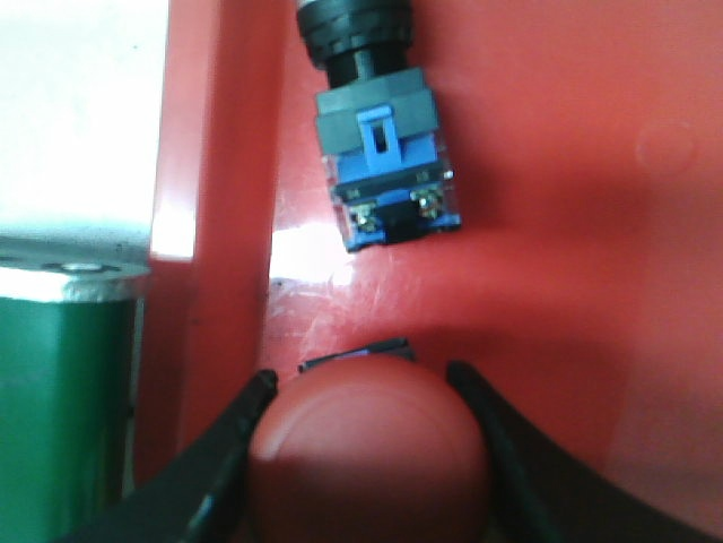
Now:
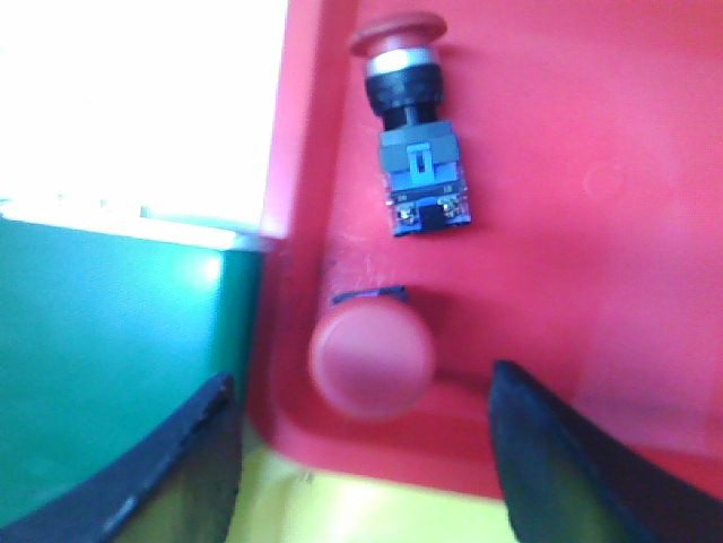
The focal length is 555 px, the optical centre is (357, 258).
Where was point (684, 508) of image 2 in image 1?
on the gripper
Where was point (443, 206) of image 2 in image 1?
[419, 202]
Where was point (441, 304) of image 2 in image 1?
[431, 335]
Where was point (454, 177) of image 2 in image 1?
[433, 156]
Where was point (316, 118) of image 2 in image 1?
[231, 78]
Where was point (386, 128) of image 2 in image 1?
[331, 86]
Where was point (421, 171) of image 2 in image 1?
[382, 150]
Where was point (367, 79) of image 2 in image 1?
[298, 12]
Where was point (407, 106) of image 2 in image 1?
[356, 51]
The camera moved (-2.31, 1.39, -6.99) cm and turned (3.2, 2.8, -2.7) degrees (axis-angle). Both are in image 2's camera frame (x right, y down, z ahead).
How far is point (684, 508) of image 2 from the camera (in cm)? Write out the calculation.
Match in image 1: it moves with the camera, so can't triangulate
Depth by eye ~ 6.4 cm
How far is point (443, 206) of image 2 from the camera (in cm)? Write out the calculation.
Match in image 1: (419, 202)
Lens distortion: small
Without the rotation = (419, 202) rotated by (-3.2, -2.8, 2.7) degrees = (393, 236)
Disparity in x = 393 - 443 = -50 px
Pixels from centre = 393 - 357 = 36 px
Depth = (focal length * move right - pixels from centre * move ahead) / disparity = (555 * (-2.31) - 36 * (-6.99)) / (-50) = (-1282.05 - (-251.64)) / (-50) = -1030.41 / (-50) = 20.6 cm
